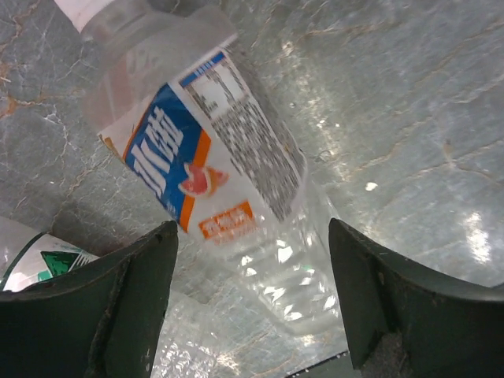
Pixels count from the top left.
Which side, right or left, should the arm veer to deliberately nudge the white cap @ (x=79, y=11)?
left
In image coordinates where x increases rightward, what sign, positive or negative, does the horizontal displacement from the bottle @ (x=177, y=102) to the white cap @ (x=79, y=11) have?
negative
